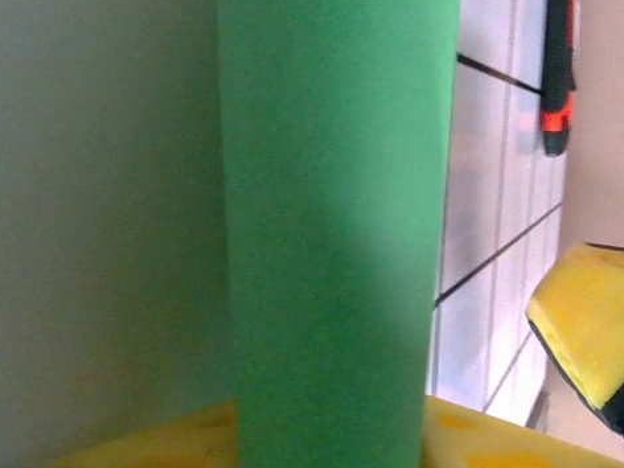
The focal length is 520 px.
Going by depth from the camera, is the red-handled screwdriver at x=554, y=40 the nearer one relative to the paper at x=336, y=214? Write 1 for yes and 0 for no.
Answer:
0
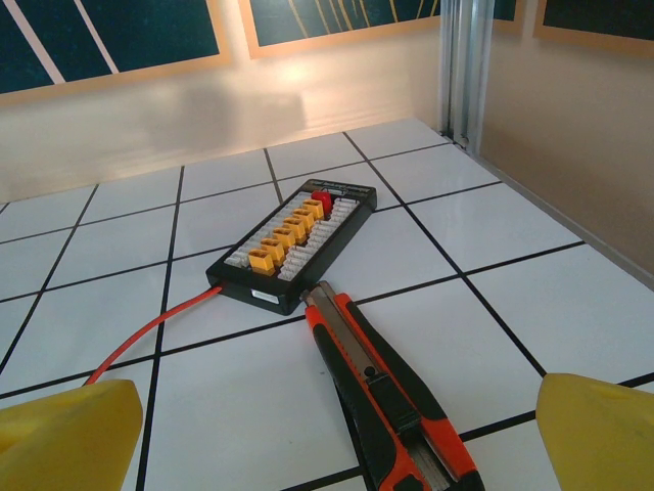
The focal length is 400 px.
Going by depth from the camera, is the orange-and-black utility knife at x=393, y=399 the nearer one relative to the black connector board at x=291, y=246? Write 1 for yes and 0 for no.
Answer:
1
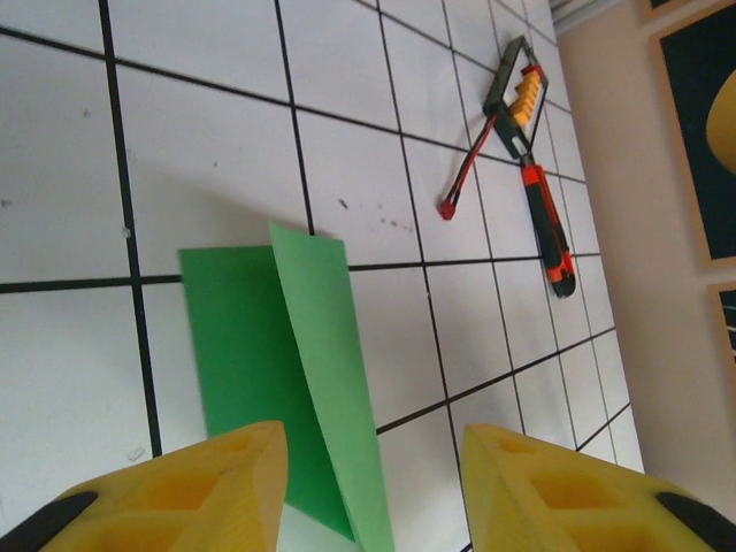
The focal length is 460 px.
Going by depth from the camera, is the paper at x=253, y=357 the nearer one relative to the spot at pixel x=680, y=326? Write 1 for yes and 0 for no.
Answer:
1
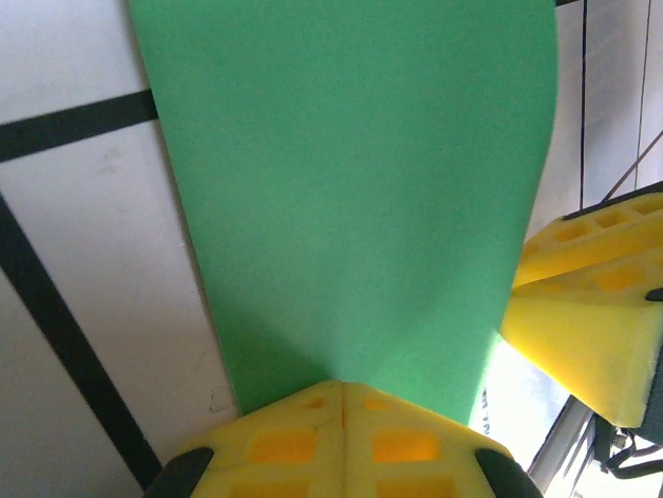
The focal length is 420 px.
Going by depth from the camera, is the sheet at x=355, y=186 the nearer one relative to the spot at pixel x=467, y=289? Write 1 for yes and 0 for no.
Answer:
1
